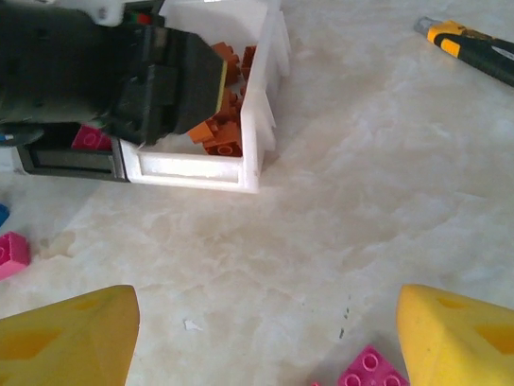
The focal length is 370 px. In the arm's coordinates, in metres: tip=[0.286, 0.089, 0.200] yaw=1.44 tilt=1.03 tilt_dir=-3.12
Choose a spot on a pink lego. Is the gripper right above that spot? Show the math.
Pink lego: at (371, 372)
Spot straight below the gripper: (336, 360)
Offset right in the image ≈ 0.022 m
Offset up in the image ≈ -0.008 m
Image right, in the arm's axes = (cos(yaw), sin(yaw)) = (cos(1.44), sin(1.44)) = (0.130, 0.991)
Image up, in the arm's axes = (-sin(yaw), cos(yaw)) = (-0.991, 0.130)
Move = offset right × image right + offset up × image up = 0.022 × (0.130, 0.991) + (-0.008) × (-0.991, 0.130) = (0.011, 0.021) m
Target = tip + move = (0.286, 0.089) + (0.011, 0.021) = (0.297, 0.110) m
Distance to move = √(0.011² + 0.021²) = 0.024 m
Lined up (within 0.02 m)? 0.024 ≥ 0.02, so no
